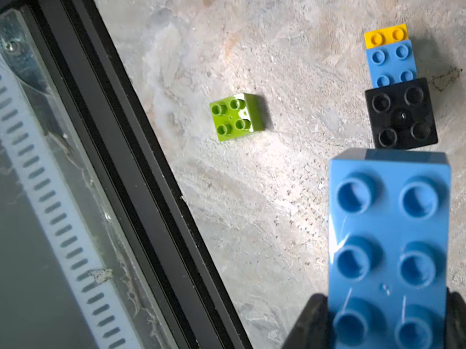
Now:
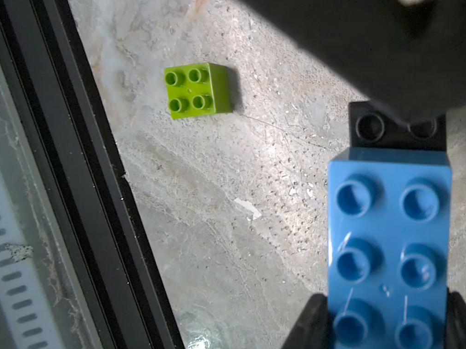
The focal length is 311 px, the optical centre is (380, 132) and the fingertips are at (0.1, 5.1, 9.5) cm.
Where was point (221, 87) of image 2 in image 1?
[254, 111]
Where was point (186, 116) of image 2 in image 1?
[228, 139]
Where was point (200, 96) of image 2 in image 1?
[240, 119]
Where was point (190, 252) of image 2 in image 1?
[243, 251]
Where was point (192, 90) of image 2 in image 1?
[232, 116]
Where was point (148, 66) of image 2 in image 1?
[192, 104]
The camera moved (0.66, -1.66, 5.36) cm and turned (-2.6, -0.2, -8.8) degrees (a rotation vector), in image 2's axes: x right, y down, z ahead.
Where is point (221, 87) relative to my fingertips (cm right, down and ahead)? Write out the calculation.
Same point in image 1: (254, 111)
Lens distortion: small
With the camera's turn undone = (254, 111) rotated by (2.6, 0.2, 8.8) degrees = (260, 78)
Disparity in x = 260 - 221 = 39 px
Pixels from centre = 260 - 380 = -120 px
Depth = (focal length × move right - pixels from centre × move ahead) / disparity = (311 × 0.66 - (-120) × 5.36) / 39 = (205.26 - (-643.2)) / 39 = 848.46 / 39 = 21.8 cm
Right of the camera ≈ -11.2 cm
Down from the camera ≈ -2.9 cm
Offset = (right, down, depth) - fingertips = (-11.2, -2.9, 21.8) - (0.1, 5.1, 9.5) = (-11.3, -8.0, 12.3) cm
If I closed now, would that point be between the fingertips? no
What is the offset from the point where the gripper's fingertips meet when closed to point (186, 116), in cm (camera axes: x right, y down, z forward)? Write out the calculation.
Same point in image 1: (228, 139)
Lens distortion: small
With the camera's turn undone = (228, 139) rotated by (2.6, 0.2, 8.8) degrees = (231, 102)
Disparity in x = 231 - 186 = 45 px
Pixels from centre = 231 - 380 = -149 px
Depth = (focal length × move right - pixels from centre × move ahead) / disparity = (311 × 0.66 - (-149) × 5.36) / 45 = (205.26 - (-798.64)) / 45 = 1003.9 / 45 = 22.3 cm
Right of the camera ≈ -14.0 cm
Down from the camera ≈ -1.0 cm
Offset = (right, down, depth) - fingertips = (-14.0, -1.0, 22.3) - (0.1, 5.1, 9.5) = (-14.1, -6.1, 12.8) cm
If I closed now, would that point be between the fingertips? no
